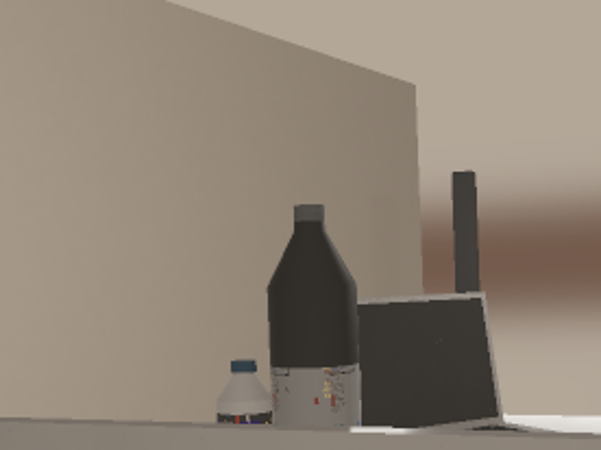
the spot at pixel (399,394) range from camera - 1259 millimetres
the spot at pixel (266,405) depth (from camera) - 1017 millimetres
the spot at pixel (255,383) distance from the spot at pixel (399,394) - 309 millimetres
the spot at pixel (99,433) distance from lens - 611 millimetres
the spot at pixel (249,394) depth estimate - 1012 millimetres
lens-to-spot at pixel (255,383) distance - 1025 millimetres
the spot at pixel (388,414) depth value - 1242 millimetres
